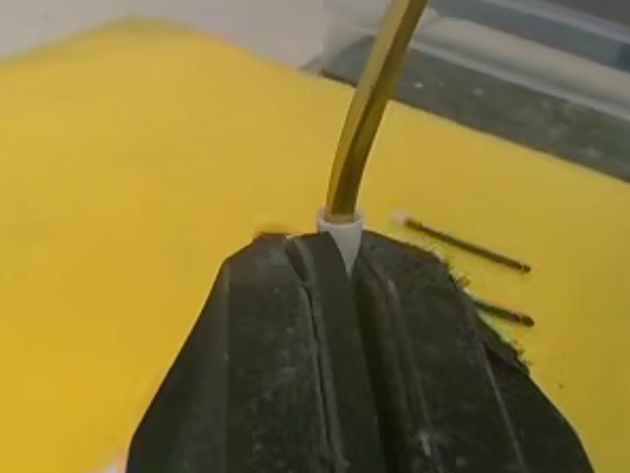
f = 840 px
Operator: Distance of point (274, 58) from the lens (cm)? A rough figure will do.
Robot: Roughly 53 cm.
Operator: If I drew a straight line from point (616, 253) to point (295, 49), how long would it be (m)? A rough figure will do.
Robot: Roughly 0.27 m.
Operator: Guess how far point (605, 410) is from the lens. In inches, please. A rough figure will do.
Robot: Roughly 11 in.
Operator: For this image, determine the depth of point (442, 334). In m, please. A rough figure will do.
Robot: Roughly 0.07 m.
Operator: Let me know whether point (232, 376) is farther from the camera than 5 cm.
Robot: Yes.
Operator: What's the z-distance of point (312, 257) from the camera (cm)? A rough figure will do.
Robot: Roughly 8 cm.
